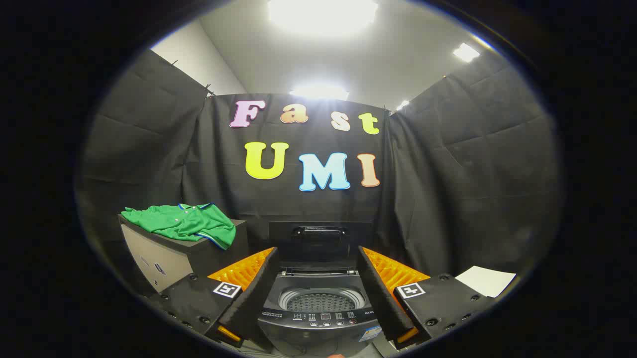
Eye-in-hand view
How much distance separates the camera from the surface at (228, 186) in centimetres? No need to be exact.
100 centimetres
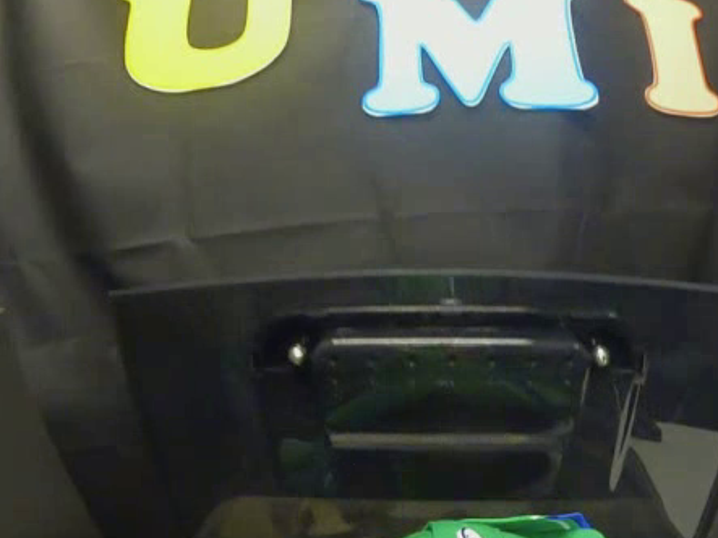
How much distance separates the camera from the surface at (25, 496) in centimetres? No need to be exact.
25 centimetres
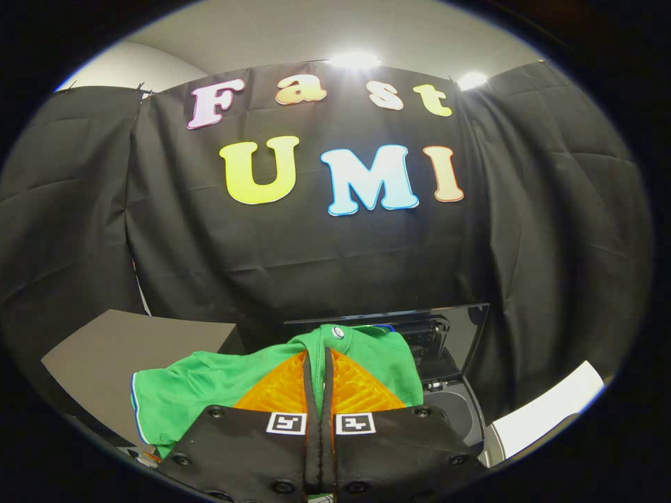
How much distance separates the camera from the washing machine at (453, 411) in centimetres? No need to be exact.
30 centimetres
